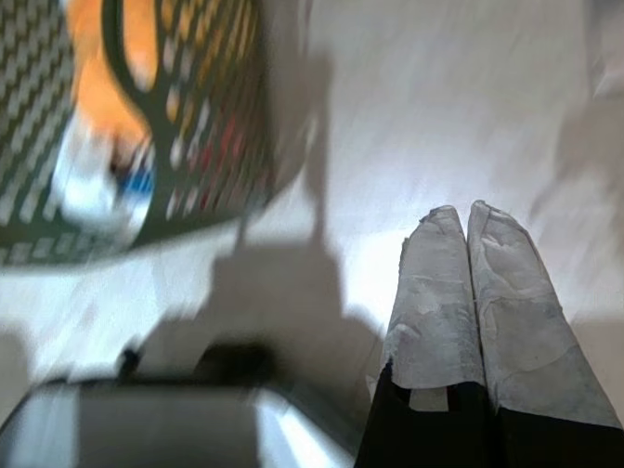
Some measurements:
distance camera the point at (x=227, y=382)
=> 0.577 m.
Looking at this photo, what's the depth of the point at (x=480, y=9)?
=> 0.690 m.
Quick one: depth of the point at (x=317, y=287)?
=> 0.768 m.
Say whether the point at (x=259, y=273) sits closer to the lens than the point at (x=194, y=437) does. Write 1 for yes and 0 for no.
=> 0
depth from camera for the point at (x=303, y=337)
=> 0.774 m.
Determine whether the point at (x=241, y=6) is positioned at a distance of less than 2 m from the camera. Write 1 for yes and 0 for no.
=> 1
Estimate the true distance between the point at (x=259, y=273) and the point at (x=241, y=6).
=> 0.326 m.
